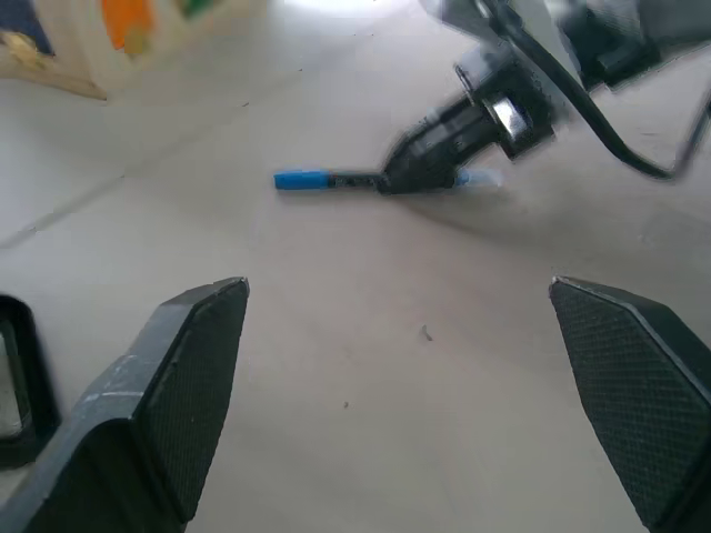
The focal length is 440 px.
- What's the as-the-crow-flies distance from the pen near x=306, y=180 to the spot at pixel x=20, y=446? Tell me briefly.
- 185 mm or so.
- The spot at pixel x=664, y=345 or the pen near x=306, y=180: which one is nearer the camera? Answer in a sentence.
- I'd say the spot at pixel x=664, y=345.
- How far away from the viewer does the spot at pixel x=233, y=104 sit? Tell me briefly.
- Roughly 336 mm from the viewpoint.
- Distance of the spot at pixel x=477, y=154 from the lens? Answer in a sentence.
- The depth is 247 mm.
- Depth to the spot at pixel x=20, y=446, please. Tell me briefly.
- Somewhere near 150 mm.
- What distance is there between the spot at pixel x=664, y=345 and the spot at pixel x=532, y=146? Tell me briefly.
- Best guess: 193 mm.
